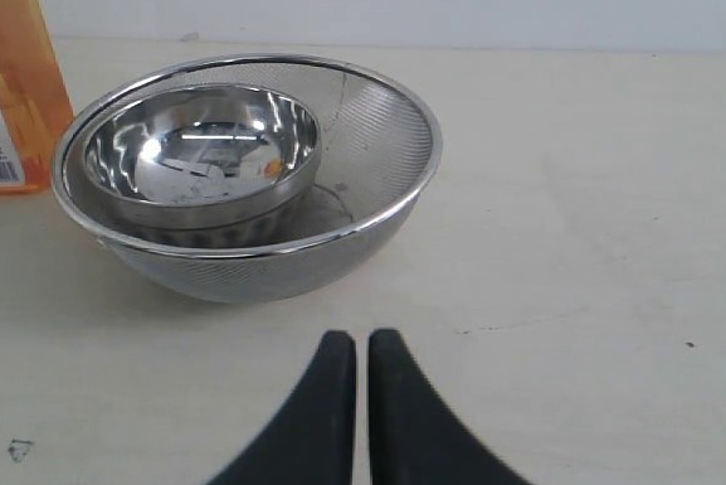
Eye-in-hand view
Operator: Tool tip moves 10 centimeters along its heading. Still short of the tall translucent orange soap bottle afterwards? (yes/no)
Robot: yes
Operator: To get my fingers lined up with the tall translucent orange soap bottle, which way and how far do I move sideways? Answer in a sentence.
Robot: It's 22.1 centimeters left.
